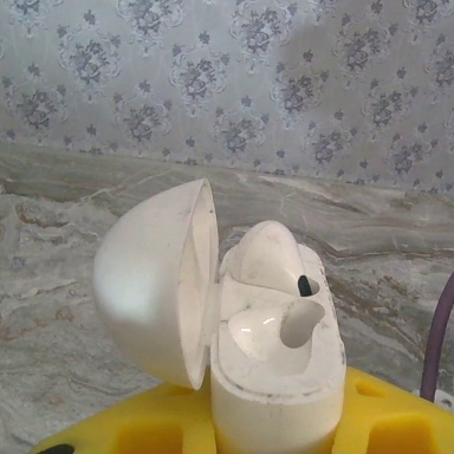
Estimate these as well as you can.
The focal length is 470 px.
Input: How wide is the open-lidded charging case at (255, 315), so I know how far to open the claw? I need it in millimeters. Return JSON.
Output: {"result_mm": 47}
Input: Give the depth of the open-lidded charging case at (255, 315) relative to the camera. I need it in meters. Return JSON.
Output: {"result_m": 0.075}
